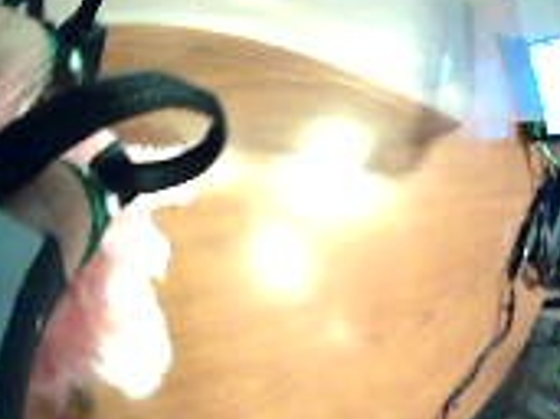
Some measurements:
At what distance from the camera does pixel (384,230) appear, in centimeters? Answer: The depth is 16.8 cm.
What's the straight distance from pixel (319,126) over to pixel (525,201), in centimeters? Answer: My estimate is 28.8 cm.
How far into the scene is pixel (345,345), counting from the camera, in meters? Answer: Looks like 0.165 m.
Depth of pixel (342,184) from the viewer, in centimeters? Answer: Somewhere near 15.5 cm.
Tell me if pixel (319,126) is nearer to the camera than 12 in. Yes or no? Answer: yes
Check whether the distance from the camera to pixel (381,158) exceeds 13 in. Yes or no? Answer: no
